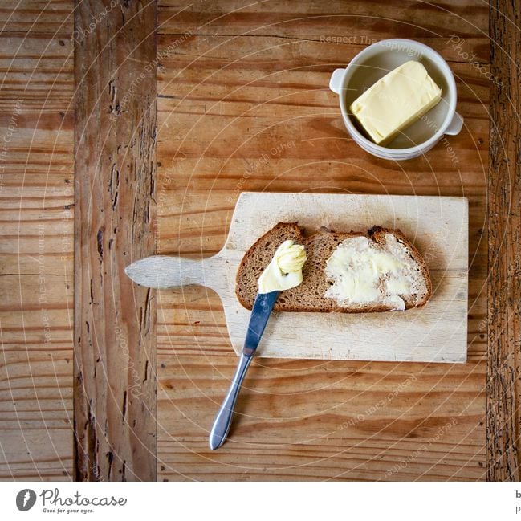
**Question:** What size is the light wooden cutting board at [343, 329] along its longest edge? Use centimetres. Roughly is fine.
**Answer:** 33

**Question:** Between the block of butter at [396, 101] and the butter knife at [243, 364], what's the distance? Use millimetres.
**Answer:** 283

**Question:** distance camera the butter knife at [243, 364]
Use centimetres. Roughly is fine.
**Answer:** 56

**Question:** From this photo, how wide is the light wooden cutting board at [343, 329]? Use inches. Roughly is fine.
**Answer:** 6

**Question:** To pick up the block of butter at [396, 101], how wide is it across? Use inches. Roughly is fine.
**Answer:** 2

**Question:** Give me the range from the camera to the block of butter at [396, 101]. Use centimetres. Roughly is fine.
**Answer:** 54

